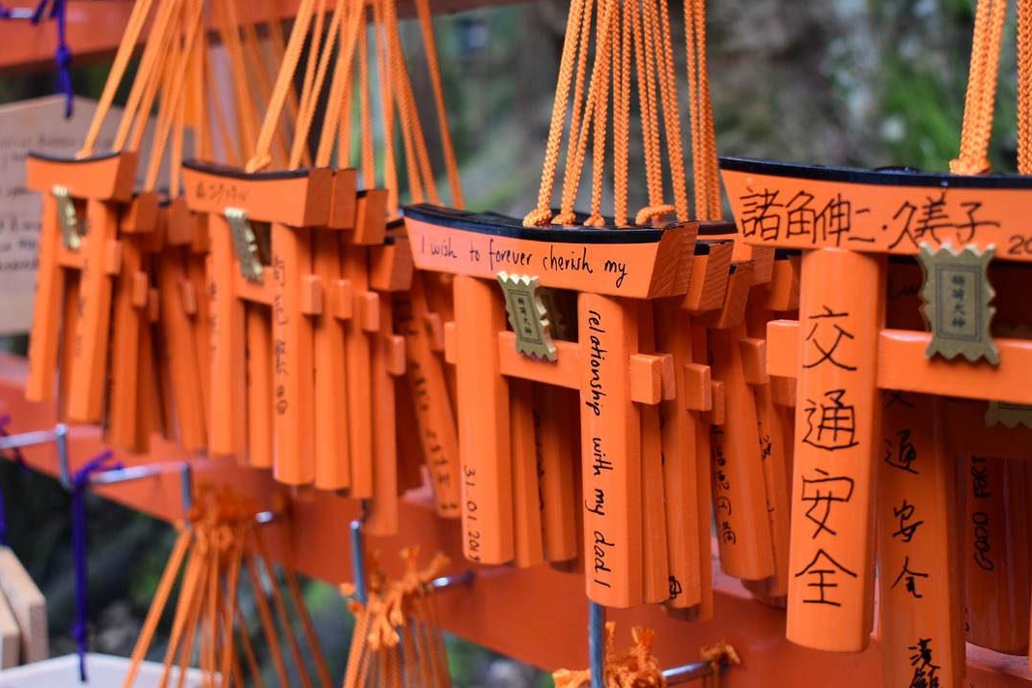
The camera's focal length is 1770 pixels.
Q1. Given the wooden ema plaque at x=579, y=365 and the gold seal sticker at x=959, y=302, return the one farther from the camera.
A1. wooden ema plaque

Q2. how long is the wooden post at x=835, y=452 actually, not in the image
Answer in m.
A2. 0.123

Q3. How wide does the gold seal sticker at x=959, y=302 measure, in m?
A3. 0.022

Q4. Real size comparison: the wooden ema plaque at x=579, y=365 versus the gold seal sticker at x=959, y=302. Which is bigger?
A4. wooden ema plaque

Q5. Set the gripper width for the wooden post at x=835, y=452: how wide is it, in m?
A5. 0.025

